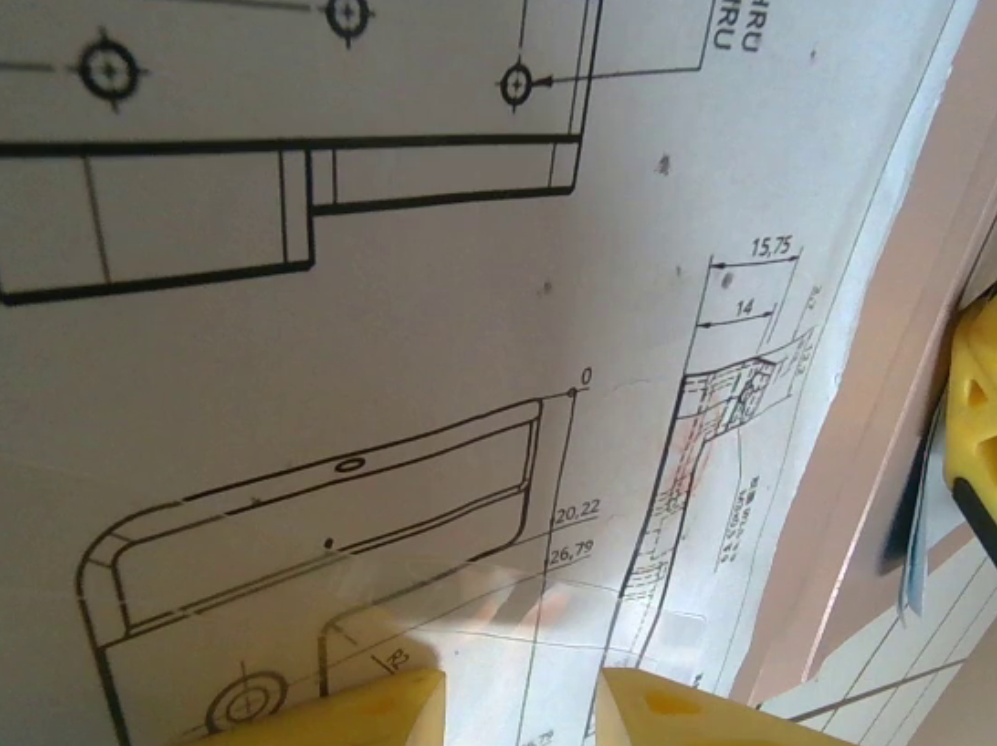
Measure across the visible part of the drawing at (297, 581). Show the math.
True size ≈ 5.0 cm
Endpoints: (91, 649), (551, 499)
Size in the image = √((551 - 91)² + (649 - 499)²) = 484 px
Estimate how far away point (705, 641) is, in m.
0.139
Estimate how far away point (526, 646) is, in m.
0.099
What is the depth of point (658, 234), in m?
0.077
